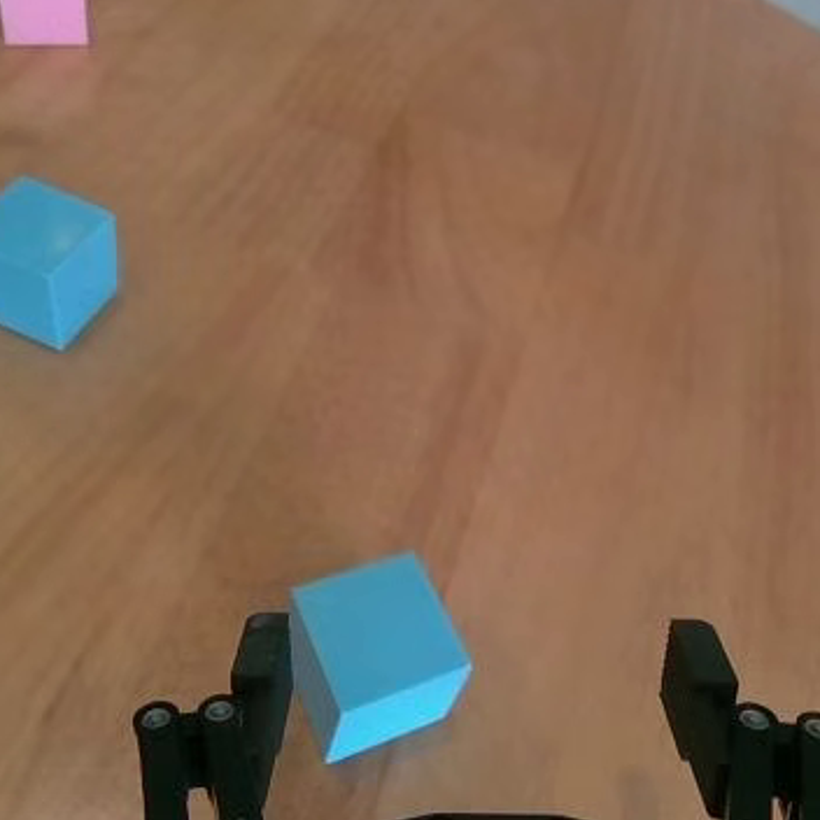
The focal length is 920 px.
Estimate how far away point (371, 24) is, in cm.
40.9
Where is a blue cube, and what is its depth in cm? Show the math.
Pixel: (38, 262)
Opposite edges: (7, 327), (66, 193)
Size in pixels = √((66 - 7)² + (327 - 193)²) = 146 px
Actual size ≈ 4.1 cm
Depth = focal length × actual size / size in pixels = 920 × 4.1 / 146 = 25.8 cm
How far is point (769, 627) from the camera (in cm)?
25.0
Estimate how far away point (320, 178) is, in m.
0.335
